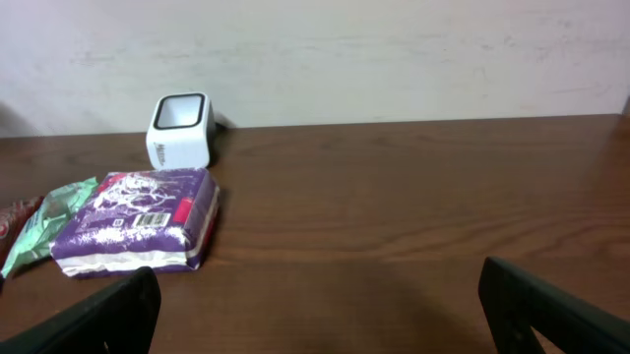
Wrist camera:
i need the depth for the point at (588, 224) 34.2 centimeters
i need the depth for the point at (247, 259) 32.7 centimeters
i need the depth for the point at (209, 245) 34.7 centimeters
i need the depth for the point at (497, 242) 32.7 centimeters
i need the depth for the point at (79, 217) 30.9 centimeters
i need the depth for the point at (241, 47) 54.6 centimeters
